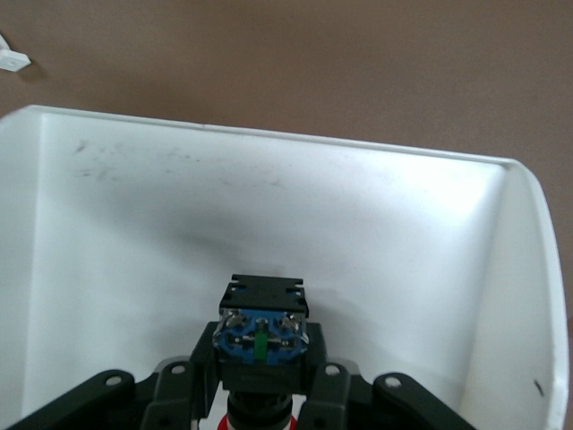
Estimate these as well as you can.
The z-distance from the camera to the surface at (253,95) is 0.31m.
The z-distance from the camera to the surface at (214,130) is 0.19m.
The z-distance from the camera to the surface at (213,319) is 0.21m.
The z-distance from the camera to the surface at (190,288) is 0.21m.
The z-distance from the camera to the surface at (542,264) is 0.18m.
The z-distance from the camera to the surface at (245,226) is 0.20m.
